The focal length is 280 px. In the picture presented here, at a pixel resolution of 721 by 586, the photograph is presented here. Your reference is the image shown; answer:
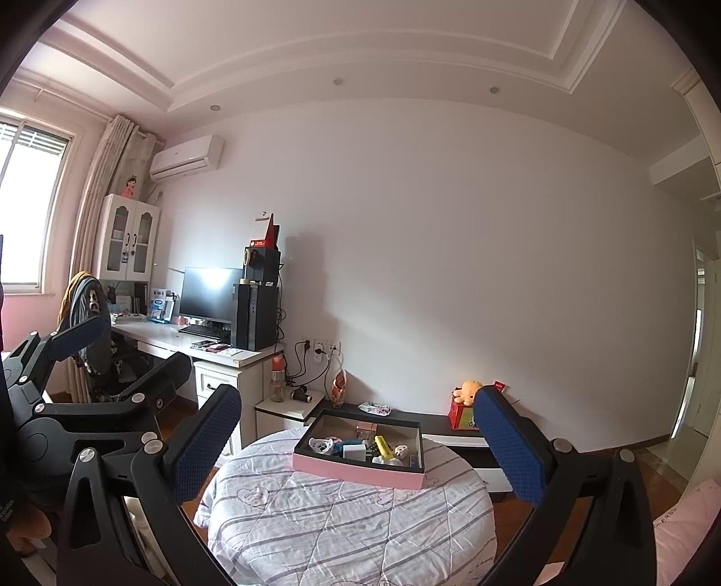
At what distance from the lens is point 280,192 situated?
1.77 m

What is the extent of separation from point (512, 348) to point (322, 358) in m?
1.19

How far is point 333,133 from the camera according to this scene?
66.68 inches

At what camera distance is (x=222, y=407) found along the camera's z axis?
0.299 ft

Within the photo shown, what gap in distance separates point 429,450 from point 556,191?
186.1 centimetres

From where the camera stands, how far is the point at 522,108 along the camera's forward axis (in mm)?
1349

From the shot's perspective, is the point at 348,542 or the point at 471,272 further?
the point at 471,272

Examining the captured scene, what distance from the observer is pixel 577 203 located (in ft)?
4.57

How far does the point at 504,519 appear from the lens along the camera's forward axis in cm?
100.5

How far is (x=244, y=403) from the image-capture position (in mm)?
1292

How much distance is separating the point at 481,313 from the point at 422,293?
0.38m

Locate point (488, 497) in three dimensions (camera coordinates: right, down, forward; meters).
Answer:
(0.275, 0.390, 0.429)

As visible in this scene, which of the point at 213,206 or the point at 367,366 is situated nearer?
the point at 367,366

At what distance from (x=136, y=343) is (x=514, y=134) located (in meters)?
3.02

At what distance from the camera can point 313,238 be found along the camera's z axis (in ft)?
5.64

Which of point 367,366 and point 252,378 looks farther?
point 367,366

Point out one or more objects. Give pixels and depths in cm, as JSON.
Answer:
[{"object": "round quilted table", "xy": [347, 519], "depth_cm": 38.3}, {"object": "desk", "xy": [176, 341], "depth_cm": 143.0}, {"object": "little side cabinet", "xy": [289, 408], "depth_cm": 142.5}, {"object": "monitor", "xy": [210, 293], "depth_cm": 169.4}]

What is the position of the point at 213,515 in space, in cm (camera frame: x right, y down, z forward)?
(-24.6, 35.8, 33.6)
